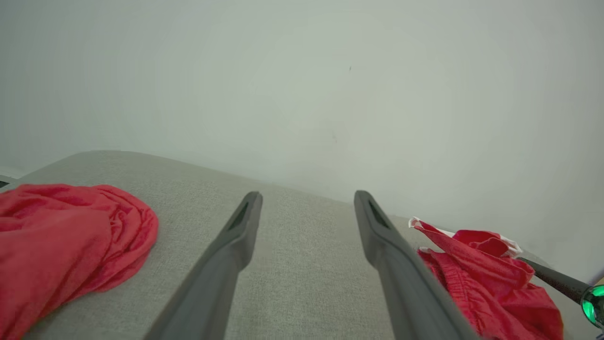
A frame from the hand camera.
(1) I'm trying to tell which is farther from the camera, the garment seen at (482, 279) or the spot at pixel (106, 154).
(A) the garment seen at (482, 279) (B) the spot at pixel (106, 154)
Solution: (B) the spot at pixel (106, 154)
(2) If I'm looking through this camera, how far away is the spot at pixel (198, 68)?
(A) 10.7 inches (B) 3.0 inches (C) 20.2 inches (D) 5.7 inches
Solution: (C) 20.2 inches
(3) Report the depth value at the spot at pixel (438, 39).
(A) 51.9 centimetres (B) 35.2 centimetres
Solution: (A) 51.9 centimetres
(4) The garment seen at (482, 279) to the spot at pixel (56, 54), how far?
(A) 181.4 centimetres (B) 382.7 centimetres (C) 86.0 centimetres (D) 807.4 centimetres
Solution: (C) 86.0 centimetres
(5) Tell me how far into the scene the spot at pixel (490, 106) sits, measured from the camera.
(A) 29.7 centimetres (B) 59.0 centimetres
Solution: (B) 59.0 centimetres
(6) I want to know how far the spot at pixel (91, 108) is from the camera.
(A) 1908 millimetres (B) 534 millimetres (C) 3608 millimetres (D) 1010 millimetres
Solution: (B) 534 millimetres
